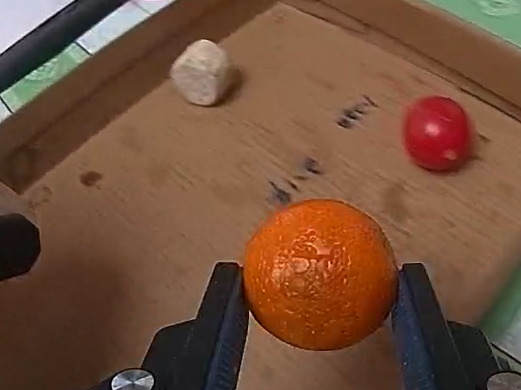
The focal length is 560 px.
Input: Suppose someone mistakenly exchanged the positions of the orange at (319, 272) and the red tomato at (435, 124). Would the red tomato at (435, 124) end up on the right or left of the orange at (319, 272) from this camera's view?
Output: left
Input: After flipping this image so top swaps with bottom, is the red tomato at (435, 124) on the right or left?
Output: right
